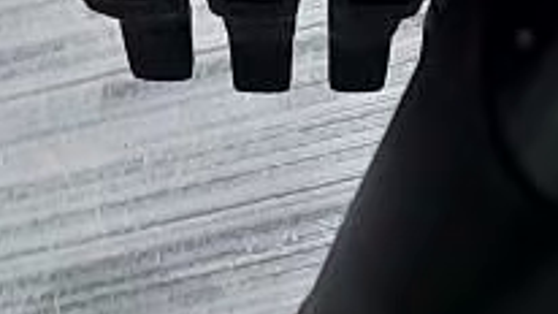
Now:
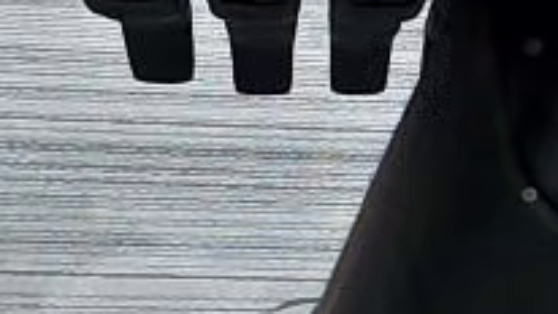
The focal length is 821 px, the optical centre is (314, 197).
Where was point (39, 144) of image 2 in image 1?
[48, 276]
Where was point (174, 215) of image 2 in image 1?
[193, 310]
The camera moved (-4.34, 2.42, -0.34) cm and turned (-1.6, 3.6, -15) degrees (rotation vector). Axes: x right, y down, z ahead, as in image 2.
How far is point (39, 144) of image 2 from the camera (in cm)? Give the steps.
In image 1: (48, 276)
Lens distortion: small
Corrected for the turn = (48, 276) rotated by (1.6, -3.6, 15) degrees = (-18, 175)
Disparity in x = -18 - 39 = -57 px
Pixels from centre = -18 - 314 = -332 px
Depth = (focal length × move right - pixels from centre × move ahead) / disparity = (821 × (-4.34) - (-332) × (-0.34)) / (-57) = (-3563.14 - 112.88) / (-57) = -3676.02 / (-57) = 64.5 cm
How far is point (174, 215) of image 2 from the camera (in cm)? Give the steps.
In image 1: (193, 310)
Lens distortion: small
Corrected for the turn = (193, 310) rotated by (1.6, -3.6, 15) degrees = (118, 246)
Disparity in x = 118 - 174 = -56 px
Pixels from centre = 118 - 314 = -196 px
Depth = (focal length × move right - pixels from centre × move ahead) / disparity = (821 × (-4.34) - (-196) × (-0.34)) / (-56) = (-3563.14 - 66.64) / (-56) = -3629.78 / (-56) = 64.8 cm
